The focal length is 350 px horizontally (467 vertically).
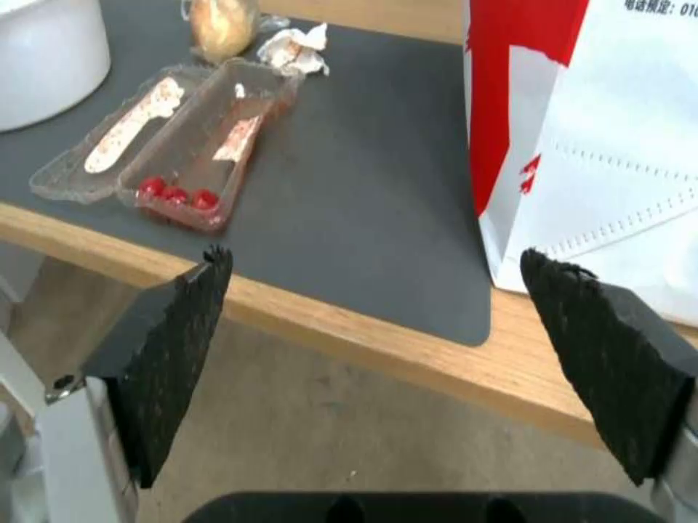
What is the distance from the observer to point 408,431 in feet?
3.198

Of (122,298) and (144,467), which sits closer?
(144,467)

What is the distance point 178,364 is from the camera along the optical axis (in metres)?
0.095

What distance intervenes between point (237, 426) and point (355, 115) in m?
0.798

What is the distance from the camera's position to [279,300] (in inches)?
11.03

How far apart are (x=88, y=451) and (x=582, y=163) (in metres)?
0.256

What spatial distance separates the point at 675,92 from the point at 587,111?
3.8cm

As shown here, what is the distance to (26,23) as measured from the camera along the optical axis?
335 mm

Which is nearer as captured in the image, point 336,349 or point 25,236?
point 336,349

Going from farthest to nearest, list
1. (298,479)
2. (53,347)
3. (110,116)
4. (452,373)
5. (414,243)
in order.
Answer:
(53,347) → (298,479) → (110,116) → (414,243) → (452,373)

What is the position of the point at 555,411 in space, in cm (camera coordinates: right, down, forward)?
(13.5, 7.5, 23.2)

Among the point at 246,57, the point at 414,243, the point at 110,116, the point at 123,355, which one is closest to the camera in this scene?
the point at 123,355

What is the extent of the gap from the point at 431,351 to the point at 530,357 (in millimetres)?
70

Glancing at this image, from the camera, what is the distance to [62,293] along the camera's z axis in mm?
1206

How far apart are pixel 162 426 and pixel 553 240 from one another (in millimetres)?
253

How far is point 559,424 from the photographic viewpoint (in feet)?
0.776

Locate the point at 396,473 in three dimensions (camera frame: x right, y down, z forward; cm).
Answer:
(12.1, 41.9, 92.0)

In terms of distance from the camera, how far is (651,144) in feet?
0.657

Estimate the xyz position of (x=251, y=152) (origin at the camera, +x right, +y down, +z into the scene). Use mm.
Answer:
(-106, -87, 378)

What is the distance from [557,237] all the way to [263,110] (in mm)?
292

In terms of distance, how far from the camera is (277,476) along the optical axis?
3.003 feet

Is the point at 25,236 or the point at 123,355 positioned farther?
the point at 25,236

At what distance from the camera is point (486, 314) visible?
0.270m
